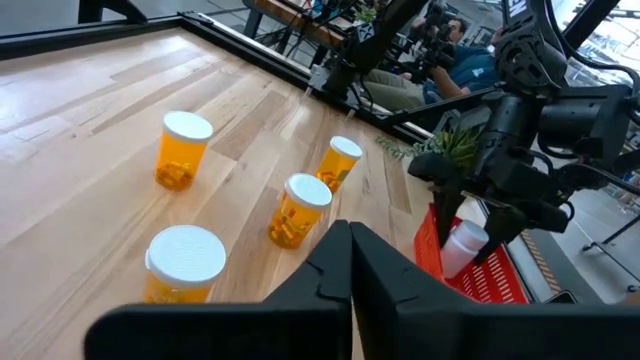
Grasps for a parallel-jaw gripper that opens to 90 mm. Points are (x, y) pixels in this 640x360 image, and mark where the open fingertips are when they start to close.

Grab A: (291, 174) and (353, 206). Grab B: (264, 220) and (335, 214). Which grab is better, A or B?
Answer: B

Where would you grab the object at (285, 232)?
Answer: [[268, 194], [328, 226]]

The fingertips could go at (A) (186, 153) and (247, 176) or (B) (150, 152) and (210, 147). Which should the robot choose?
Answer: B

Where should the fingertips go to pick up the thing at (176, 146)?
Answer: [[146, 140], [216, 158]]

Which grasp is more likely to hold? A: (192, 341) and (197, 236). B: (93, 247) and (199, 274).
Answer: A

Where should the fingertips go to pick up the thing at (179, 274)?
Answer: [[124, 269], [230, 291]]

